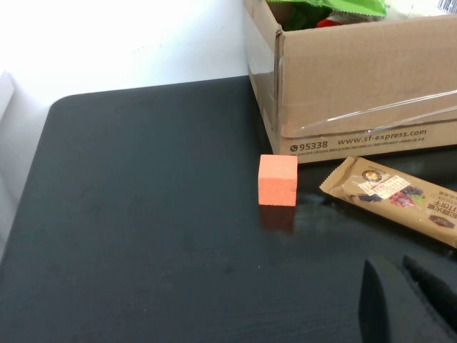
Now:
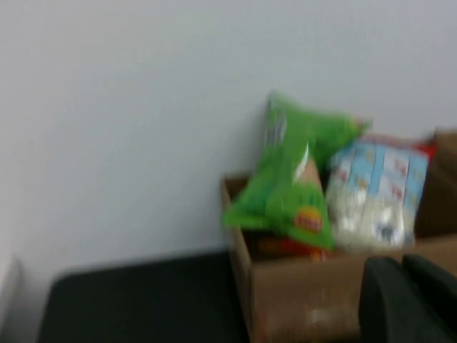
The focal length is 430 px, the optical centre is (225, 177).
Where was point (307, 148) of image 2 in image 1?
out of view
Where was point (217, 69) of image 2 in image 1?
out of view
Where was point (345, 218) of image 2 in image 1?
out of view
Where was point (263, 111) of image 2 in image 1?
out of view
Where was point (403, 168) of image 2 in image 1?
out of view
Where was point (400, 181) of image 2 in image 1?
out of view
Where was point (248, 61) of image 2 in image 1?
out of view
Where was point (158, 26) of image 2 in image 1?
out of view
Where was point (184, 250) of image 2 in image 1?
[199, 76]
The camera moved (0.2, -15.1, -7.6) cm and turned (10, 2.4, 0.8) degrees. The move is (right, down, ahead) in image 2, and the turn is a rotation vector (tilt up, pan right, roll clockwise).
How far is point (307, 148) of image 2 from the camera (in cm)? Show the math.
Match in image 1: out of view, so can't triangulate
Estimated depth ≈ 49.6 cm
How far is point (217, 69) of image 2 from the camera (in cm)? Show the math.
Match in image 1: out of view, so can't triangulate
Estimated depth ≈ 54.2 cm
